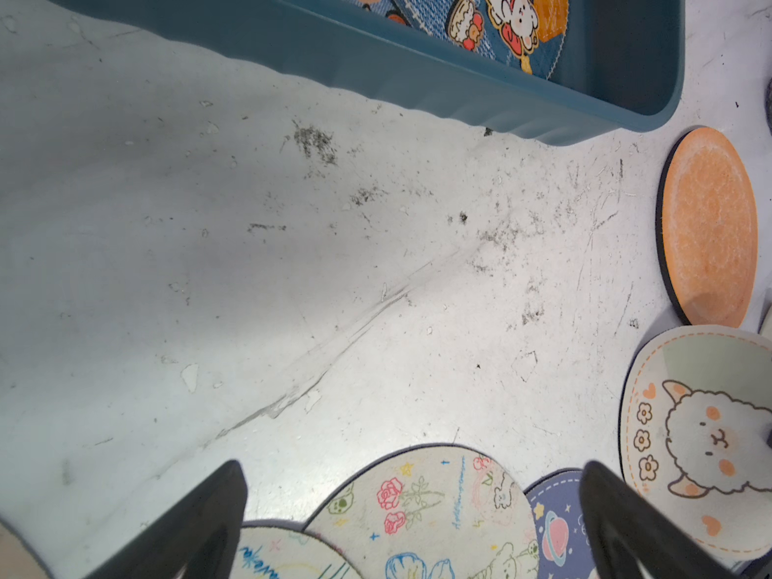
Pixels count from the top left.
For a robot that picked up the white flower-print coaster @ column 430, row 523, which way would it carry it to reach the orange coaster @ column 706, row 192, left or right in the frame?
Options: left | right
Answer: right
To land on the orange coaster @ column 706, row 192, should the white flower-print coaster @ column 430, row 523 move up or down on screen?
Options: up | down
Answer: up
in terms of distance from the camera, is the orange coaster @ column 706, row 192 farther or closer than the white flower-print coaster @ column 430, row 523?
Options: closer | farther
Answer: farther
